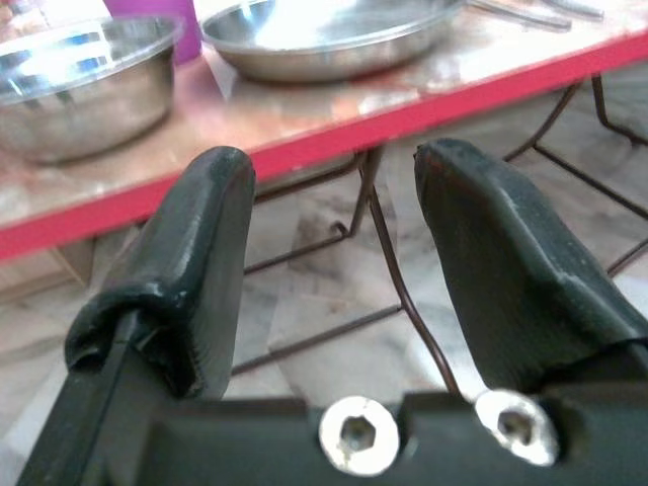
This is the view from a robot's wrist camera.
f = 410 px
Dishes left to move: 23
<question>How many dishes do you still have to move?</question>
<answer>I still have 23 dishes to move.</answer>
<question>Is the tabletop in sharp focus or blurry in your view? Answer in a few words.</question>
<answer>Blurry, out of focus</answer>
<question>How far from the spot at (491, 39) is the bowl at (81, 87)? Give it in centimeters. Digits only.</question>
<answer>25.1</answer>
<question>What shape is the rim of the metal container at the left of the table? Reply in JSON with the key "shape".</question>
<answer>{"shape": "round"}</answer>
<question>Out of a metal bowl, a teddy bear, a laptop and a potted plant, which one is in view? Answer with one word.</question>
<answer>Bowl</answer>
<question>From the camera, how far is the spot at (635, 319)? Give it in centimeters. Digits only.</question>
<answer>6.0</answer>
